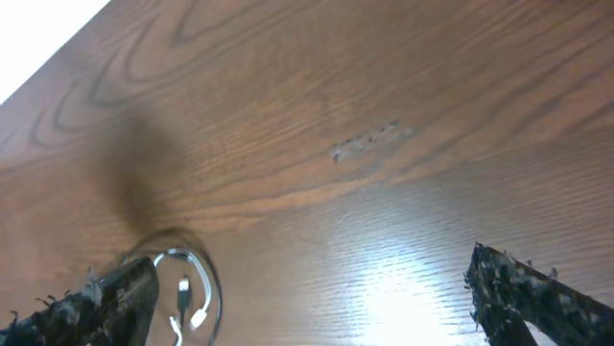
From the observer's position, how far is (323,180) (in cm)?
32.6

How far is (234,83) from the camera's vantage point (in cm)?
35.9

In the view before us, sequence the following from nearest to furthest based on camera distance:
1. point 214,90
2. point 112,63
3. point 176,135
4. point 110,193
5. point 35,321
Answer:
point 35,321
point 214,90
point 176,135
point 112,63
point 110,193

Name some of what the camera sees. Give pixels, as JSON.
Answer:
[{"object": "cables", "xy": [184, 298]}]

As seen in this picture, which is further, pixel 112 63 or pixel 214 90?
pixel 112 63

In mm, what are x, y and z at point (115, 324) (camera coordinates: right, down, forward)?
(-47, 38, 77)

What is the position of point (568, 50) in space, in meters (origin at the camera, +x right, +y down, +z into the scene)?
(0.195, -0.089, 0.228)

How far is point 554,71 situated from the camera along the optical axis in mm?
233

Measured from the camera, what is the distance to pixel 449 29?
25.9cm

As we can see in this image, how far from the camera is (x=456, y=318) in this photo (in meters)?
0.285

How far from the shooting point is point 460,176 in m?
0.270

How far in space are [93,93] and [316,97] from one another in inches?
14.63

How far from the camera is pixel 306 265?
0.348 metres

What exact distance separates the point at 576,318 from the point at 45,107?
0.705 metres

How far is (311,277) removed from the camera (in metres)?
0.347

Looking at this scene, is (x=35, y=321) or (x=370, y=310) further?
(x=370, y=310)

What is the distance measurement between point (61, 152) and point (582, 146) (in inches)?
27.31

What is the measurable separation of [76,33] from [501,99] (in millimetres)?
577
